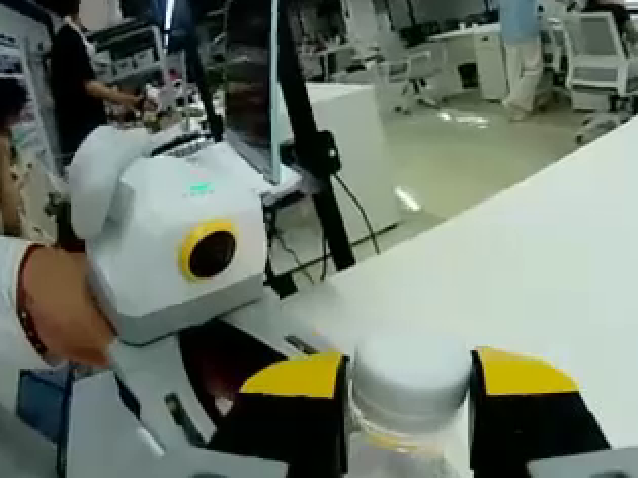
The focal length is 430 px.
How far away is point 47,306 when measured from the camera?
18.7cm

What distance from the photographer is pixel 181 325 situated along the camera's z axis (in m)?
0.172

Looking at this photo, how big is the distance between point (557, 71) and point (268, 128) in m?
3.435

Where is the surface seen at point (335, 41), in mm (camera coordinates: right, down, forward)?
(151, -2505, 5039)

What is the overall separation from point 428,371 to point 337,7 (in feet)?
18.808

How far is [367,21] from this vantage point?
16.074ft

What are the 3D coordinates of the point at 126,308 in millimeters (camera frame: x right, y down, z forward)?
(-74, 29, 150)

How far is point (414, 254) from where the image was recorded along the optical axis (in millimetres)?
541

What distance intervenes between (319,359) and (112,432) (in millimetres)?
388

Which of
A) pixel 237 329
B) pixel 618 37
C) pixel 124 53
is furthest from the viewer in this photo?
pixel 124 53

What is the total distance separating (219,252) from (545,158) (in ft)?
8.986

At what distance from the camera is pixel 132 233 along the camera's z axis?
0.146 metres

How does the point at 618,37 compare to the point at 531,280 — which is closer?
the point at 531,280

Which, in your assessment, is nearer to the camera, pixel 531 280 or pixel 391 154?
pixel 531 280

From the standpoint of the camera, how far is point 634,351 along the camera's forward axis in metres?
0.281

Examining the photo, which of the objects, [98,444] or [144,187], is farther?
[98,444]

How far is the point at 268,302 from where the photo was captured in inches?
8.17

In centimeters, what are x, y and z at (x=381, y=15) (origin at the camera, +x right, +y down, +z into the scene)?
(73.6, -284.0, 485.8)

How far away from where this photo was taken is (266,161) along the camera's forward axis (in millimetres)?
459

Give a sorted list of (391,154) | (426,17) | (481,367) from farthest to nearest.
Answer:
(426,17), (391,154), (481,367)

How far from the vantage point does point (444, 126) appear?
142.96 inches

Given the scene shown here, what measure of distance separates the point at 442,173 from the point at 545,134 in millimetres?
923

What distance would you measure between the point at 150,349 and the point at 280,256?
2088 millimetres
